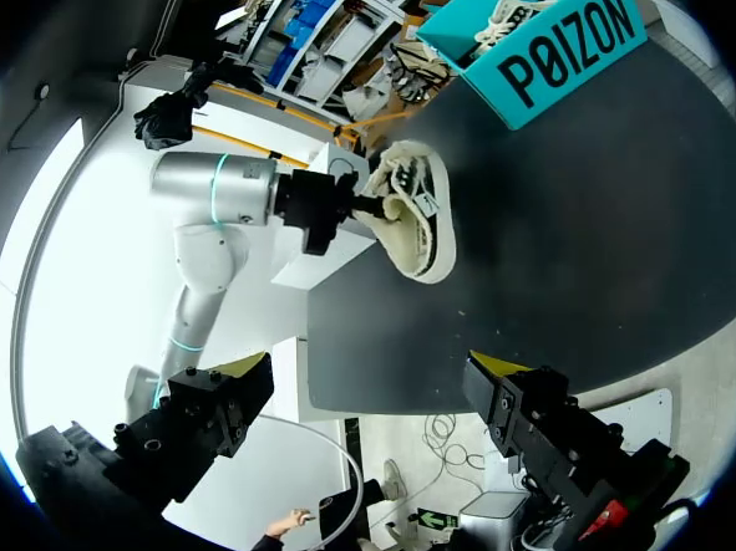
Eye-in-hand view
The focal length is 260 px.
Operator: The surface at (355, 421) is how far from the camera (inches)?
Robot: About 66.2 in.
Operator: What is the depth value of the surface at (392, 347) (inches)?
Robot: Its depth is about 20.0 in.
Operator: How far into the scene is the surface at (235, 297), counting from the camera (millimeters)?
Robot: Maybe 1498 mm.
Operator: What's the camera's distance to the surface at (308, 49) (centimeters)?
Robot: I'd say 154.8 cm.
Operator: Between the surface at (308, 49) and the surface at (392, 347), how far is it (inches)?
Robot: Just about 92.4 in.
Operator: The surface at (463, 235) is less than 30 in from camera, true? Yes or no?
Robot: yes
